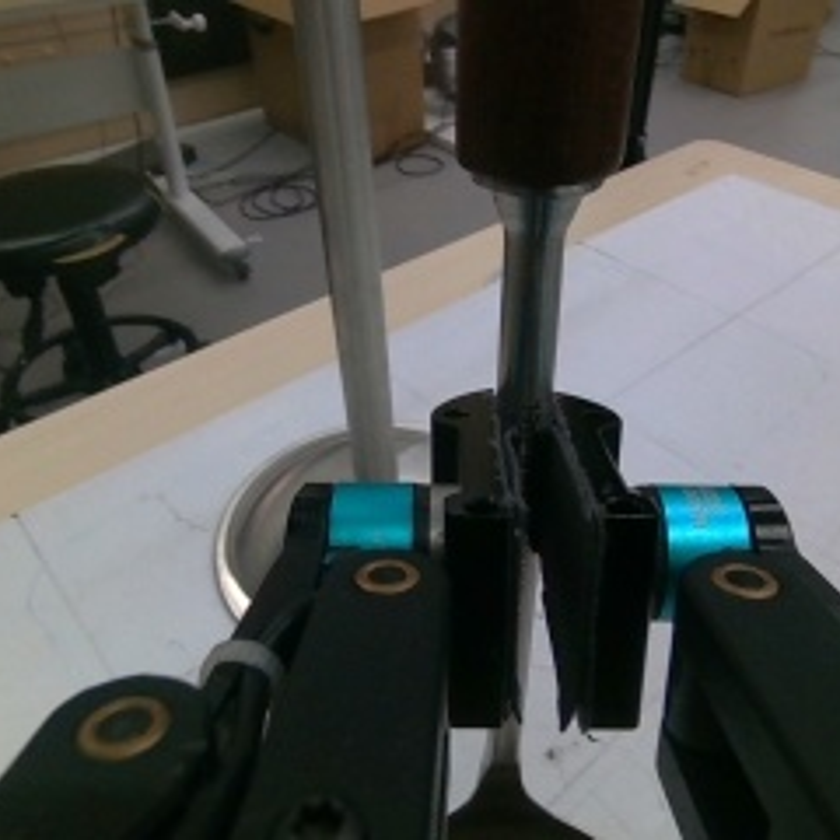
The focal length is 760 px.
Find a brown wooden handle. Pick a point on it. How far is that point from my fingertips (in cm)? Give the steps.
Where the fingertips would meet: at (509, 470), depth ≈ 11.4 cm
Brown wooden handle: at (544, 47), depth ≈ 8.1 cm
Forward = object depth - fingertip depth = 8.1 - 11.4 = -3.3 cm
Right of the fingertips ≈ 0.1 cm
Down from the fingertips ≈ -4.7 cm
Straight-line distance = sqrt(forward^2 + right^2 + down^2) = sqrt((-3.3)^2 + 0.1^2 + (-4.7)^2) = 5.7 cm
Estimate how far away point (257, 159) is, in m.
2.355
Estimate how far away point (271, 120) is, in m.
2.546
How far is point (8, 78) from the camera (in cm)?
160.5
